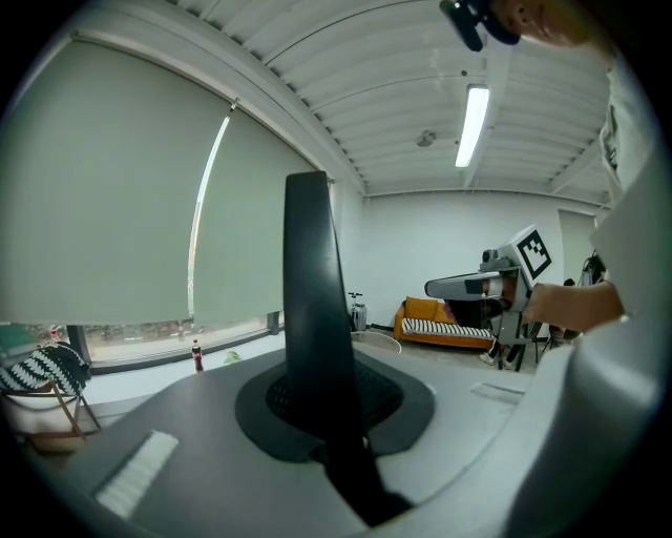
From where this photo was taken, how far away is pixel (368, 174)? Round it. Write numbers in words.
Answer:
Two hundred sixty-one centimetres
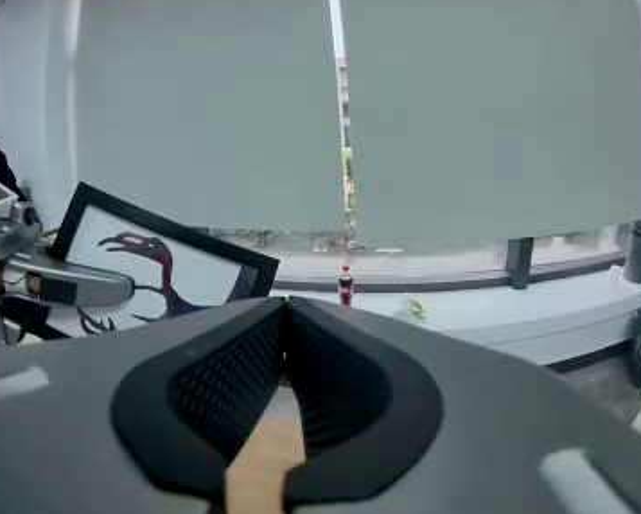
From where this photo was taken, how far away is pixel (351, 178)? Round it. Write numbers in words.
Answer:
One hundred ten centimetres
